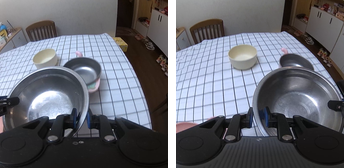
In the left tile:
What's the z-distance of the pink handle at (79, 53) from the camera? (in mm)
343 millimeters or so.
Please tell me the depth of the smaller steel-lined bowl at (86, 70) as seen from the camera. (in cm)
The smaller steel-lined bowl at (86, 70) sits about 34.1 centimeters away.
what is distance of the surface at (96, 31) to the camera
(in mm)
Maybe 1173 millimeters.
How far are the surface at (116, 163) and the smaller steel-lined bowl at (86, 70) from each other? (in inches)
Somewhere around 12.6 inches.
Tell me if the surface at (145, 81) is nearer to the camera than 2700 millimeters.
yes
